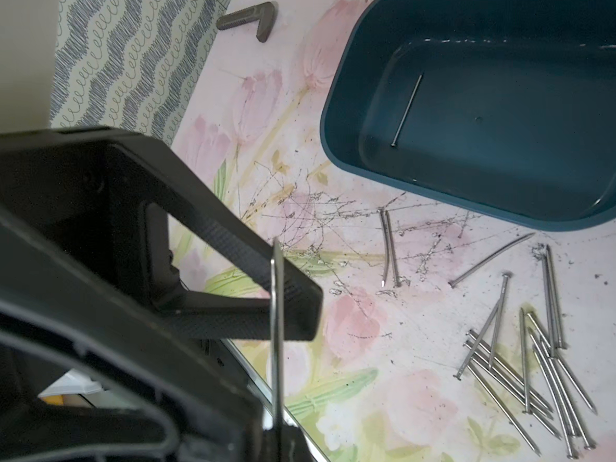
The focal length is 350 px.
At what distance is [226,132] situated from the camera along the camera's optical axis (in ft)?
1.728

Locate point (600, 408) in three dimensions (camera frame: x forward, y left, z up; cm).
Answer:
(26.6, -20.6, -11.9)

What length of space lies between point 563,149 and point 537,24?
98 mm

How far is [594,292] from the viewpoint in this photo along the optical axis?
0.916 ft

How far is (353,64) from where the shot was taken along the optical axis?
1.178 ft

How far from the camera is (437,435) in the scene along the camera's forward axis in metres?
0.314

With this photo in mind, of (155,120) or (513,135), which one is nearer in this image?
(513,135)

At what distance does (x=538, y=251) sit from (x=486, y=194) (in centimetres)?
5.9

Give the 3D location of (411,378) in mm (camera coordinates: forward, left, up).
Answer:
(334, -95, -130)

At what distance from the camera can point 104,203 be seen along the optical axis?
0.113 m

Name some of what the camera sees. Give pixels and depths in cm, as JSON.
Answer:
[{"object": "storage box", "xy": [343, 105], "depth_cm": 36.8}, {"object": "nails", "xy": [526, 376], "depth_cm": 28.7}]

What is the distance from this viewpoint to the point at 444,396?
0.318m

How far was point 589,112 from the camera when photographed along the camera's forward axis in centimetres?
29.7

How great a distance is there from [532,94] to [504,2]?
73 millimetres

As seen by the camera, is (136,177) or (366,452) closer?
(136,177)

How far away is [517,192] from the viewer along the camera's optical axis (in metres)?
0.312

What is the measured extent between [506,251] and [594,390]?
0.109 m

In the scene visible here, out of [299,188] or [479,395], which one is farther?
[299,188]
